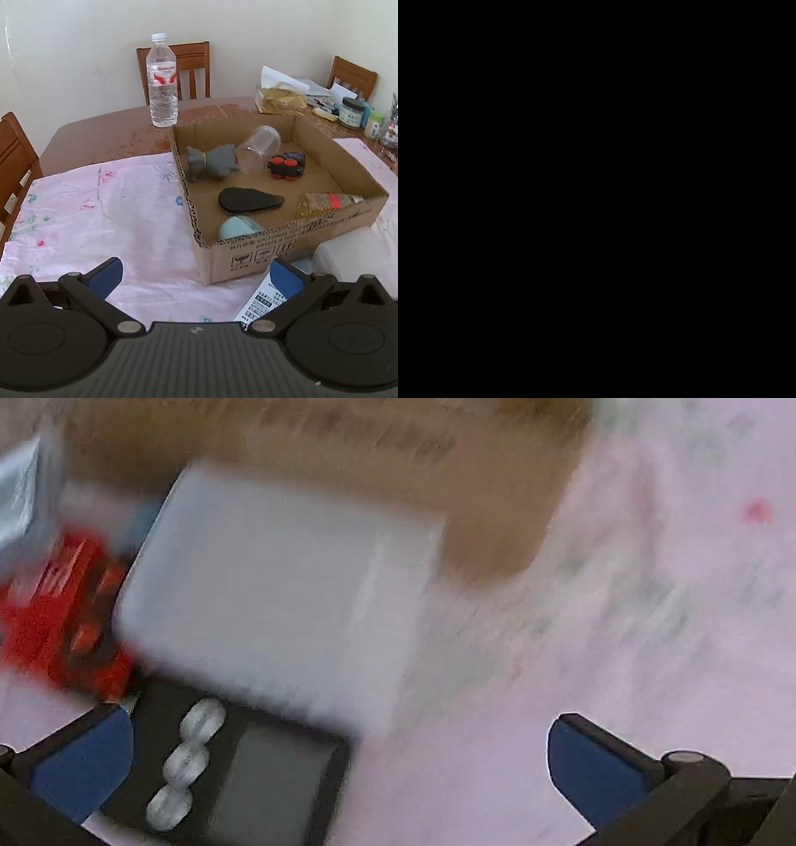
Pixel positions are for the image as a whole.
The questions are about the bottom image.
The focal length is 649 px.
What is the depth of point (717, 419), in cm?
27.6
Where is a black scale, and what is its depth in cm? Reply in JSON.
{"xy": [243, 786], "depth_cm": 17.9}
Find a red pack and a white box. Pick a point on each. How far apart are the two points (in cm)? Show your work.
Red pack: pixel (61, 612), depth ≈ 18.2 cm
White box: pixel (278, 595), depth ≈ 17.6 cm
Offset in the image plane ≈ 6.8 cm
Depth offset = 18.2 − 17.6 = 0.6 cm
Straight-line distance = √(offset in the image plane² + depth offset²) = √(6.8² + 0.6²) = 6.8 cm
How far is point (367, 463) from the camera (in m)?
0.184
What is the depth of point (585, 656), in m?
0.211
